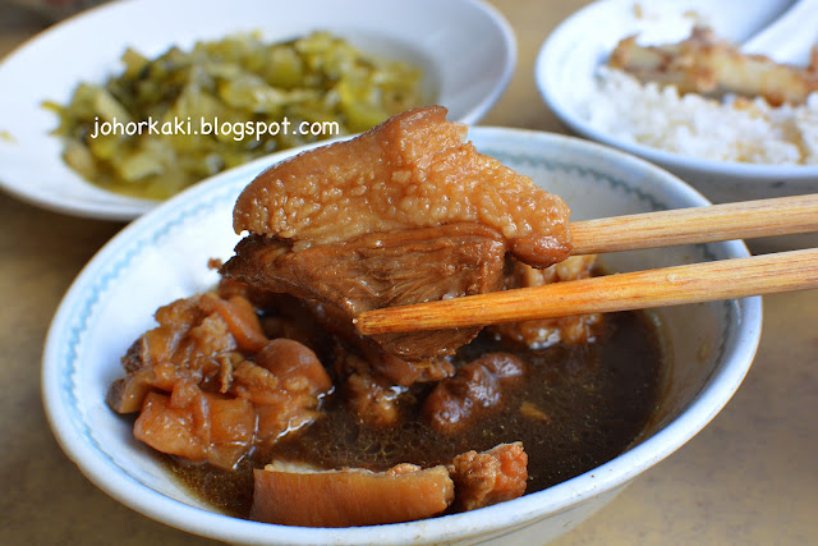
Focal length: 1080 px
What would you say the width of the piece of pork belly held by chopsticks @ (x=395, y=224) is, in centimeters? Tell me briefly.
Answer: Maybe 5.6 cm.
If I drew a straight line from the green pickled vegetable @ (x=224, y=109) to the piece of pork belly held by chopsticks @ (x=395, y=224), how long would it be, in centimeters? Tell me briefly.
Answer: About 17.0 cm, straight-line.
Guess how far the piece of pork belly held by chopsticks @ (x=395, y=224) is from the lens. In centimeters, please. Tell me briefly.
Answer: 18.3 cm, roughly.
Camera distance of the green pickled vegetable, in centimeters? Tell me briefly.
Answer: 33.8 cm from the camera.
